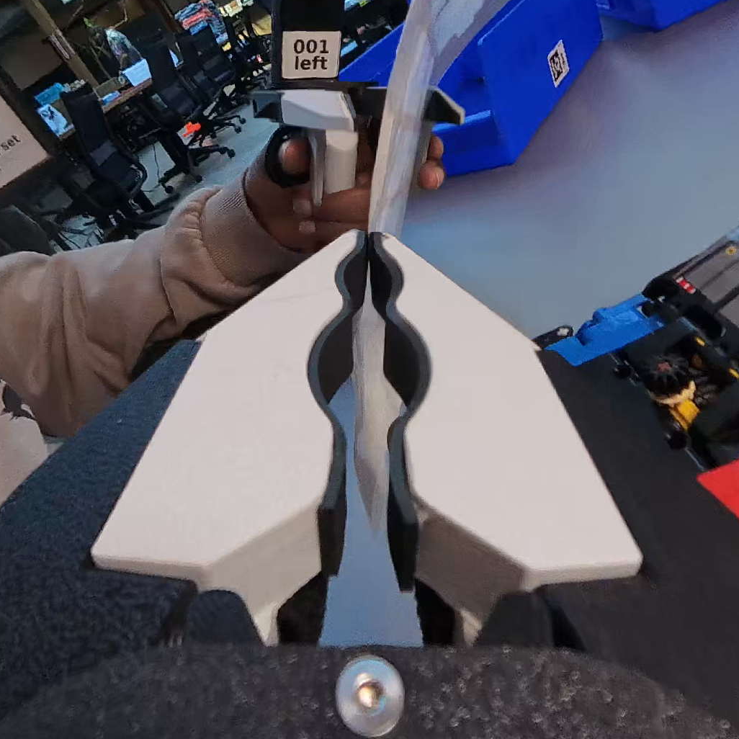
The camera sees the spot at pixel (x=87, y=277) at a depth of 18.4 inches.
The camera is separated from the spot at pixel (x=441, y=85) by 26.0 inches.
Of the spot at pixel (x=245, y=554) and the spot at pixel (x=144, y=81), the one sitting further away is the spot at pixel (x=144, y=81).
